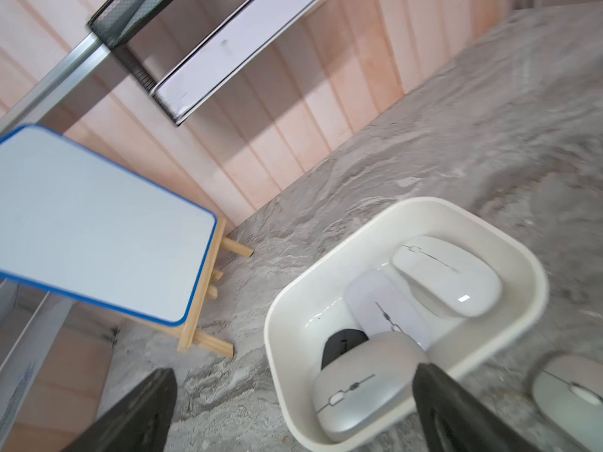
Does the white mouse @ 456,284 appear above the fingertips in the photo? yes
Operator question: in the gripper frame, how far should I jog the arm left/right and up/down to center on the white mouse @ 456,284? right by 6.0 in, down by 2.5 in
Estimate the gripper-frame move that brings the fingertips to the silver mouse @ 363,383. right by 2.2 in, down by 4.5 in, forward by 2.9 in
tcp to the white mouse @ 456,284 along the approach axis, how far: approx. 5.1 in
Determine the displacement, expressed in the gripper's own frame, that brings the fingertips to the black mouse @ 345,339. right by 2.2 in, down by 5.5 in, forward by 5.4 in
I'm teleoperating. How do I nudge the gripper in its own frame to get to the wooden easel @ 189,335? left by 5.4 in, down by 6.9 in, forward by 7.0 in
